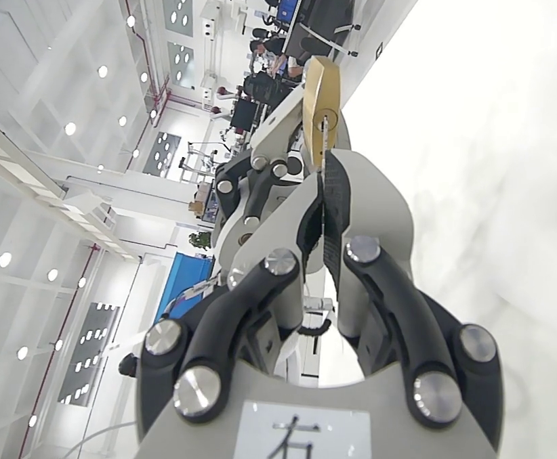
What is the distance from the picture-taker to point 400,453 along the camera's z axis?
5.6cm

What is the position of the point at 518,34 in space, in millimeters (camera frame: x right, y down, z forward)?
(189, -150, 213)

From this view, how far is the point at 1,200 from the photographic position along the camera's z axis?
3.828m

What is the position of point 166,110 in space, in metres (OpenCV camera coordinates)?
(-2.002, -2.153, 5.689)

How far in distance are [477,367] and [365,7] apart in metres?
3.664

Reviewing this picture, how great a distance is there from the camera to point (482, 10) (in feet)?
0.837

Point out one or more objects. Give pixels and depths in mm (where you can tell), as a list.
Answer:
- key (325,145)
- lock (322,95): 133 mm

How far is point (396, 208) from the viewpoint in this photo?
0.096 m

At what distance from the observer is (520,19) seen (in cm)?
21.3

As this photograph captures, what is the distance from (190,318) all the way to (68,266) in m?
6.593

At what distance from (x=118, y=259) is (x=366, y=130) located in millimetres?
6476

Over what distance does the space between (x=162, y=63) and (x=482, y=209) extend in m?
6.370

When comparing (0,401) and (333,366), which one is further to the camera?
(0,401)

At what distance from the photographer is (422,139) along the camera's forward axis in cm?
33.1

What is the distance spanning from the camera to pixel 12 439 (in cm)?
516.6

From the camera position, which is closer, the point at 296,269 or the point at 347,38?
the point at 296,269

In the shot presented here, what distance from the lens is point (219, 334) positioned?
0.074m

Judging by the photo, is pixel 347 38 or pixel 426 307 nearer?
pixel 426 307
